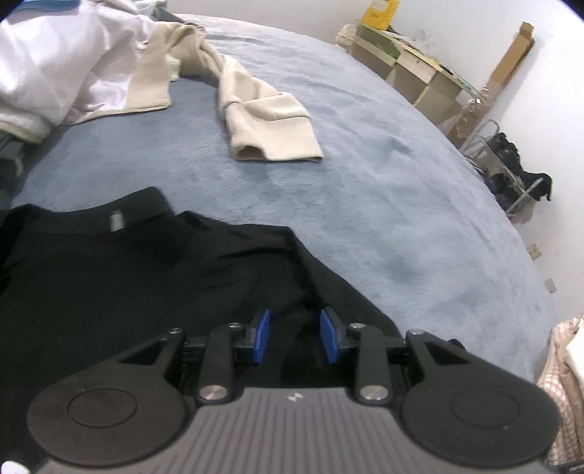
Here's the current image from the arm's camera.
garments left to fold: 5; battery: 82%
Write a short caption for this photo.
Black garment on a blue-grey bed

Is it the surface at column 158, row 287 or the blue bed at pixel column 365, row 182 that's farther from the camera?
The blue bed at pixel column 365, row 182

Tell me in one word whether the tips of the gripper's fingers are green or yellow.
Blue

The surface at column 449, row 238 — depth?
32.7 cm

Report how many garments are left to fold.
5 garments

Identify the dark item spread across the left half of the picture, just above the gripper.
It is a piece of black clothing lying on the bed.

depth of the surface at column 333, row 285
17.7 cm

